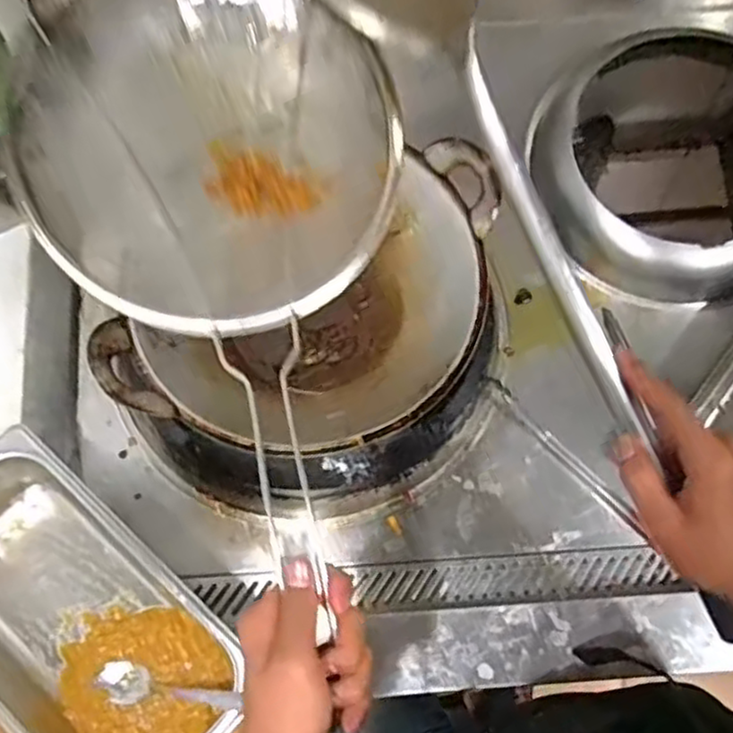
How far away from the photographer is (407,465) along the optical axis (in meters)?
0.687

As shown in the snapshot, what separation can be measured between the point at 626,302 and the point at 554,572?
0.302 m

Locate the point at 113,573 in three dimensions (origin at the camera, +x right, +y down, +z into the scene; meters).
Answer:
(-0.232, 0.195, 0.654)

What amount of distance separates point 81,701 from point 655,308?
0.686 m

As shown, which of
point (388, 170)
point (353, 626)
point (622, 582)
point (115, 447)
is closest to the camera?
point (353, 626)

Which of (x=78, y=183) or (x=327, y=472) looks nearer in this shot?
(x=78, y=183)

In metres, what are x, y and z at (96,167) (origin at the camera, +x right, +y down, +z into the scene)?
(-0.180, -0.127, 0.531)

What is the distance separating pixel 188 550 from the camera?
72.3cm

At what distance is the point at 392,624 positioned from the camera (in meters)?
0.624

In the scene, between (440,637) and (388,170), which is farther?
(440,637)

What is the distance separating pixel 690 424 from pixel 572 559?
309mm

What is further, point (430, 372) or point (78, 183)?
point (430, 372)

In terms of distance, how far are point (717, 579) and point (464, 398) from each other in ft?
1.085

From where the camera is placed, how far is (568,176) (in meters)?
0.781

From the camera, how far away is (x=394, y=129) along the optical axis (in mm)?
502

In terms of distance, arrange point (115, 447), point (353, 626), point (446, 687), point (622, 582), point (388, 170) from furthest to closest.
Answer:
point (115, 447)
point (622, 582)
point (446, 687)
point (388, 170)
point (353, 626)

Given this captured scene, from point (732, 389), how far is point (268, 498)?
0.487 metres

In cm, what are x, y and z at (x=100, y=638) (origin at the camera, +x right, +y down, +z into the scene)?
(-24.0, 25.0, 63.3)

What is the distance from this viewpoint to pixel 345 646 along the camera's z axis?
15.34 inches

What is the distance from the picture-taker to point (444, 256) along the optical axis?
2.375 feet

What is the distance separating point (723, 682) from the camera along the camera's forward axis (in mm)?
569

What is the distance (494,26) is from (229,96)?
0.514 m

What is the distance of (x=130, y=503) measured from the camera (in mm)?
731
